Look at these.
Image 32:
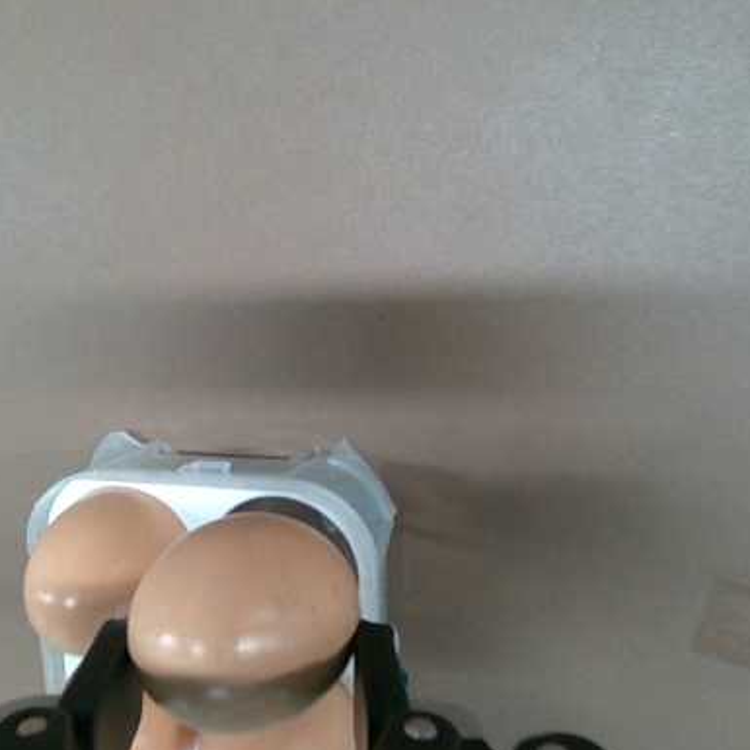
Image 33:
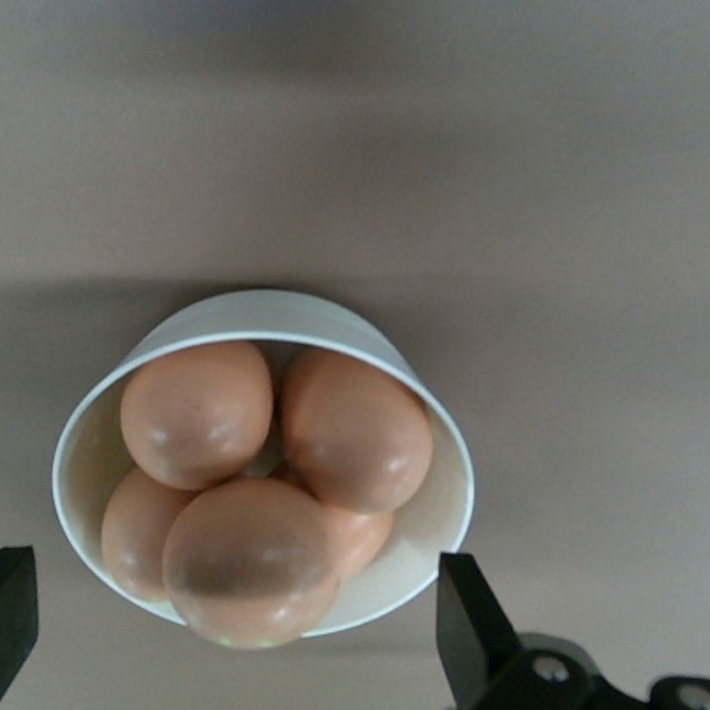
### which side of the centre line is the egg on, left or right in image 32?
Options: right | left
left

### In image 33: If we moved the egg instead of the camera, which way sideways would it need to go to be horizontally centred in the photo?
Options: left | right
right

